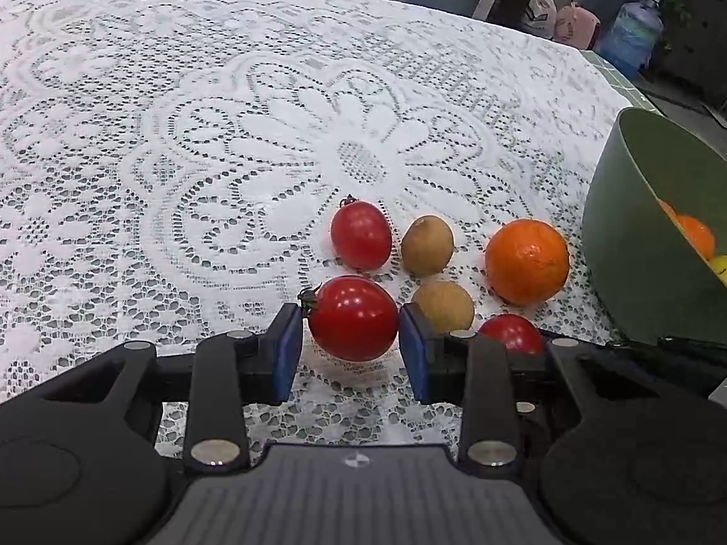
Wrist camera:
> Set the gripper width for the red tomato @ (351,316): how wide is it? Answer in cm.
Something like 2.8 cm.
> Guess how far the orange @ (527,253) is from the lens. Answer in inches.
Around 8.3 in.
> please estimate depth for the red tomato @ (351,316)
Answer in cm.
Approximately 14.5 cm.
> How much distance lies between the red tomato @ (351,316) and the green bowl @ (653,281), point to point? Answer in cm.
Just about 15.3 cm.
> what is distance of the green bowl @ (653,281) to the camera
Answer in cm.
19.3 cm, roughly.
